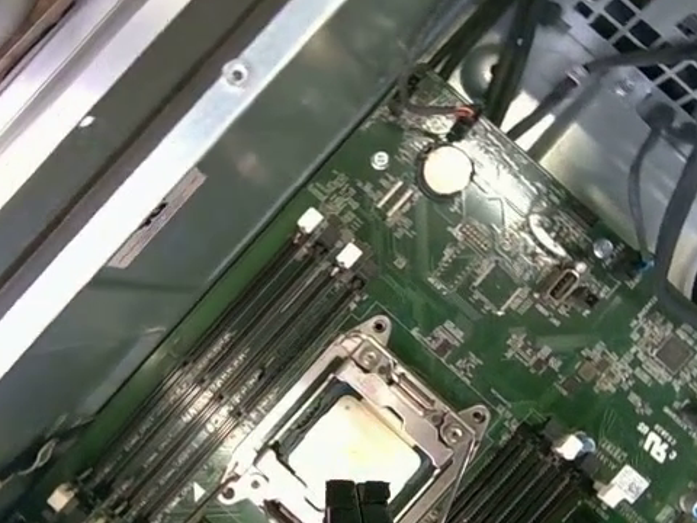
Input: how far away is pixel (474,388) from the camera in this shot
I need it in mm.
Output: Roughly 241 mm.
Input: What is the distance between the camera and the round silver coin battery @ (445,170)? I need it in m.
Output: Roughly 0.241 m.
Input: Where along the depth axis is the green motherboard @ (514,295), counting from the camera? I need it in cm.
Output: Roughly 24.5 cm.
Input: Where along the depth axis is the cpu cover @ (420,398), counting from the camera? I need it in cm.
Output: Roughly 23.3 cm.
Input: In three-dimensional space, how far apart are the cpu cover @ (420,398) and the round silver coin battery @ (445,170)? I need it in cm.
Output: Roughly 9.4 cm.
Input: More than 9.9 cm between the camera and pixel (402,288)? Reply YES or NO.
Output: YES.
